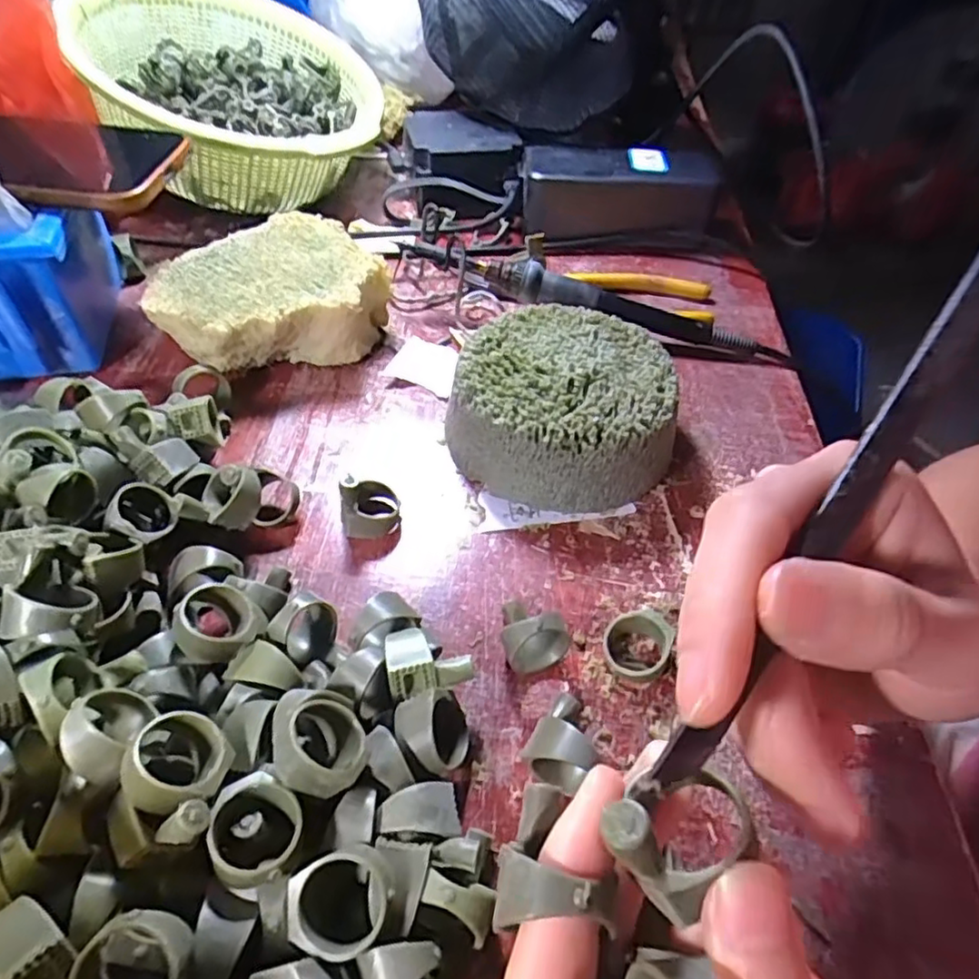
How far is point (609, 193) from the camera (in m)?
0.414
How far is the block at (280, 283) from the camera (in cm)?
35.4
